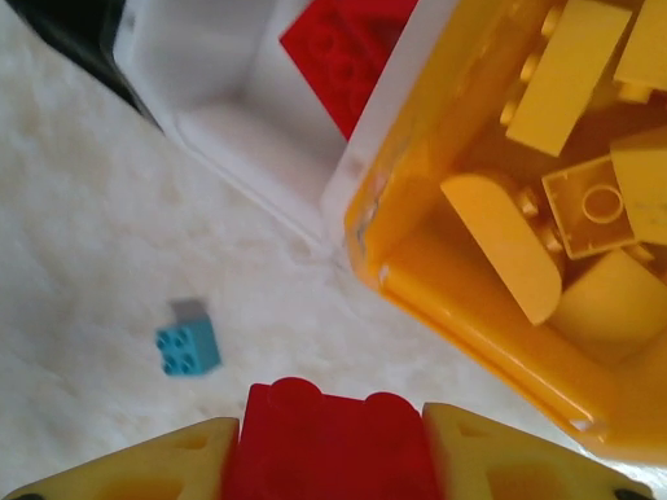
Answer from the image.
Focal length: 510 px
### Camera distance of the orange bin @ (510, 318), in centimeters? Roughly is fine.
20 centimeters.

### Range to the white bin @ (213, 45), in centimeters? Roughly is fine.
23 centimeters.

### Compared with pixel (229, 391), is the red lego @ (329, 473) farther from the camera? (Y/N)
N.

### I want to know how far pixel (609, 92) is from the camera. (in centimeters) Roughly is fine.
19 centimeters.

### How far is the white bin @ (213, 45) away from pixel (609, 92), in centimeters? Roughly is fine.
17 centimeters.

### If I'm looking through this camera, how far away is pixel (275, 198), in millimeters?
228 millimeters.

